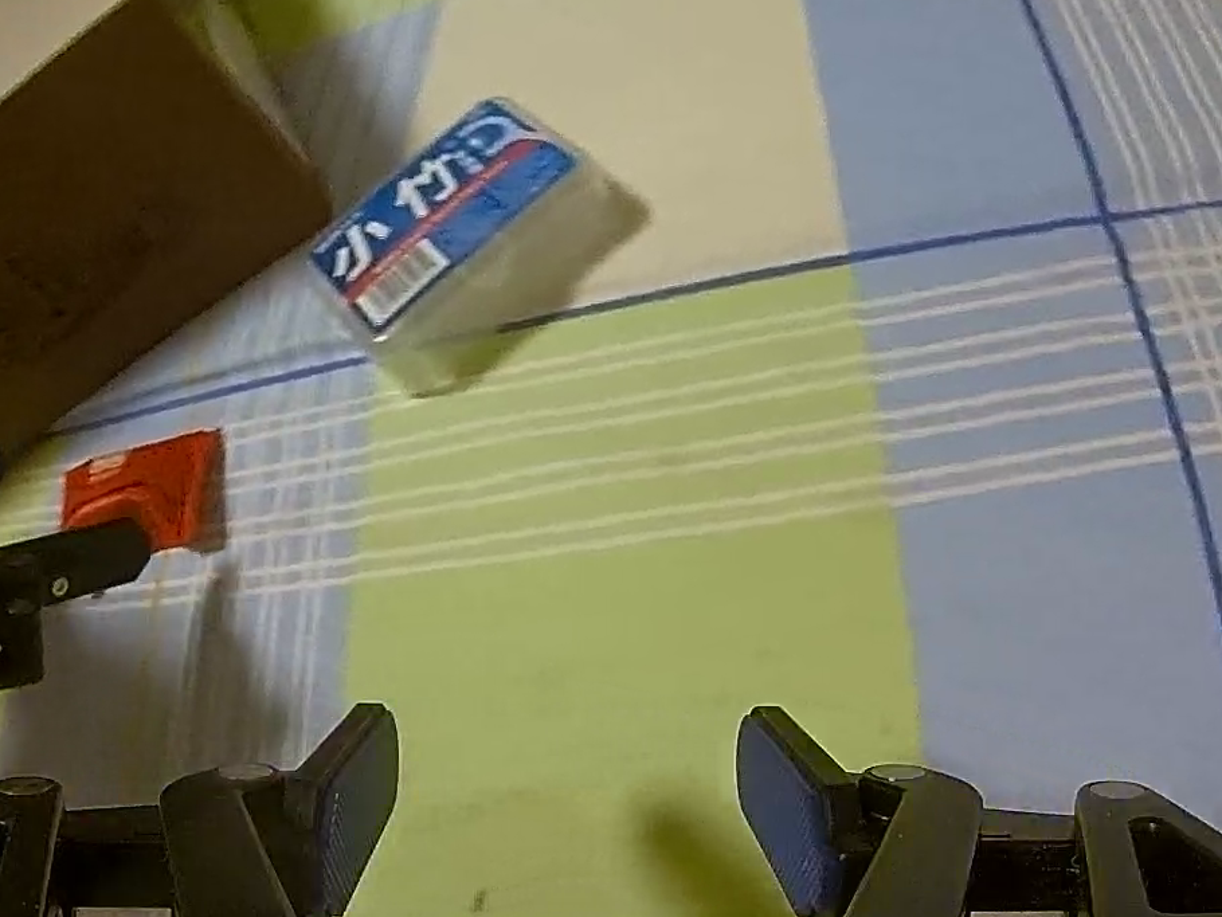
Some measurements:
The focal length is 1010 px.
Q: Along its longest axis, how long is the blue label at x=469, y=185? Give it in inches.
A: About 3.0 in.
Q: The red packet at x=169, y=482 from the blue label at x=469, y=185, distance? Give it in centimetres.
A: About 13.4 cm.
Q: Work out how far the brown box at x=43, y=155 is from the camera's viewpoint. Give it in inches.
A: About 10.7 in.
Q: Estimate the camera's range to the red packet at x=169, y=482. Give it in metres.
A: About 0.307 m.
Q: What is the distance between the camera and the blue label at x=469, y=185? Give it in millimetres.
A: About 285 mm.
